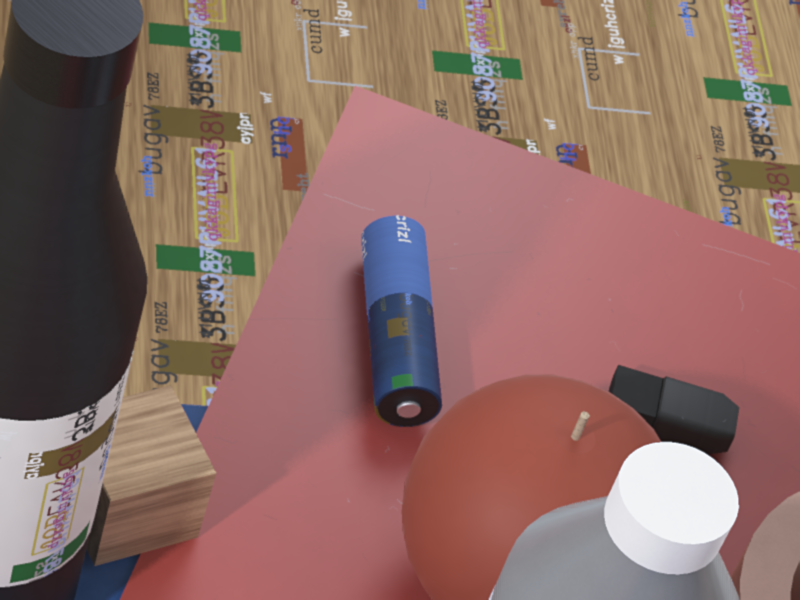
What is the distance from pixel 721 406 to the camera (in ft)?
2.949

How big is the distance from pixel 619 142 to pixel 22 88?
1.291 metres

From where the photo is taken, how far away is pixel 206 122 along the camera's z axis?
1.841 m

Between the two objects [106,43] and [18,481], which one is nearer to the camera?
[106,43]

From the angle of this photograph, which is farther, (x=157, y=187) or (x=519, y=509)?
(x=157, y=187)

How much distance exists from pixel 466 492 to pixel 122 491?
0.321 ft

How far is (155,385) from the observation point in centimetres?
169.4

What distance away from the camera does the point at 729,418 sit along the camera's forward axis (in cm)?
89.8

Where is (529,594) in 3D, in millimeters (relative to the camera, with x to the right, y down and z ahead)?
(32, 73, 705)

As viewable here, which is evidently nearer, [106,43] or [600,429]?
[106,43]

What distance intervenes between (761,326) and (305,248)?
155 mm

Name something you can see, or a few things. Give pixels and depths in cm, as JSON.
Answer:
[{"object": "block", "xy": [151, 480], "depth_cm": 80.6}, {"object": "battery", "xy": [400, 322], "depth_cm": 88.2}]

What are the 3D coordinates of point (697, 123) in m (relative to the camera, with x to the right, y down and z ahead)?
(0.204, -0.121, 1.942)

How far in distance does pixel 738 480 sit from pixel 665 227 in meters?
0.106

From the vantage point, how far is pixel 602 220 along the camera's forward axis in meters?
0.958

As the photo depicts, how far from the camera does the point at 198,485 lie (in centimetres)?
81.4

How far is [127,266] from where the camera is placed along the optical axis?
0.699m

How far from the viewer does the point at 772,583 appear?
2.666 ft
